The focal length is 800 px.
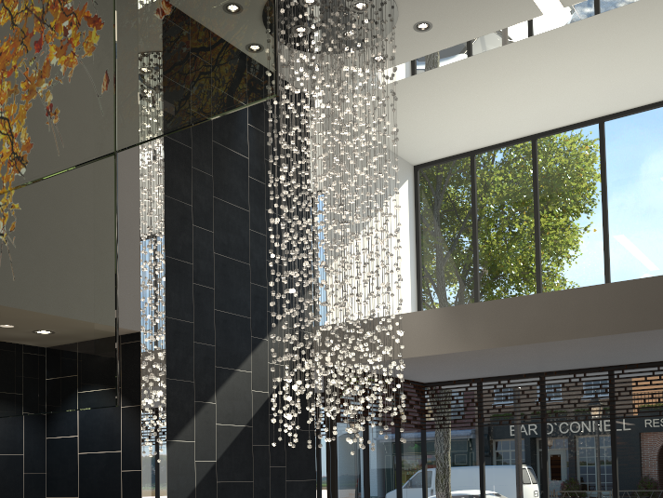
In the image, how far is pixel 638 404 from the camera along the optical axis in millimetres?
9470

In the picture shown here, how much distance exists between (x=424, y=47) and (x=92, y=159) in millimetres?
7502

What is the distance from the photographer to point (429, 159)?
1187 centimetres

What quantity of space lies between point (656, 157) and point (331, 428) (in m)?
5.11

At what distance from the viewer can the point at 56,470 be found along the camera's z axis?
7.27 meters

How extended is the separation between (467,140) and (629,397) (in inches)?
158

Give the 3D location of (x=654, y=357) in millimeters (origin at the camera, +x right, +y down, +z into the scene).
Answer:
(3707, 1234, 9172)

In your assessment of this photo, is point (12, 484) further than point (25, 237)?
Yes

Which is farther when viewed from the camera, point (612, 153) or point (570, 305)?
point (612, 153)

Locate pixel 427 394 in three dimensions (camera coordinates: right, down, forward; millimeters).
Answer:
(1337, 1991, 11023)

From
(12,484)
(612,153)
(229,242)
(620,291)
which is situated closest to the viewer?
(12,484)

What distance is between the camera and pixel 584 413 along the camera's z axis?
984cm

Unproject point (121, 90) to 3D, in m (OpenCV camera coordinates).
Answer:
(-0.47, -0.34, 1.91)

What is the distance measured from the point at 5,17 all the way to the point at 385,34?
270 inches

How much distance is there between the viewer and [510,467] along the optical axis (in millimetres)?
10183

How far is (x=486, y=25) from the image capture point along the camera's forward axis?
28.4 feet

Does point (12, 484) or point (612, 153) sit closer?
point (12, 484)

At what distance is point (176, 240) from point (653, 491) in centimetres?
621

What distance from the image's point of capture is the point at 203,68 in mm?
1771

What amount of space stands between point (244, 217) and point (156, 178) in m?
1.22

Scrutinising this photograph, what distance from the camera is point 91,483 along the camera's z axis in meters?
6.97

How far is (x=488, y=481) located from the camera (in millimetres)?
10300

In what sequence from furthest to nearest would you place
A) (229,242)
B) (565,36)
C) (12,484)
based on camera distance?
1. (565,36)
2. (229,242)
3. (12,484)
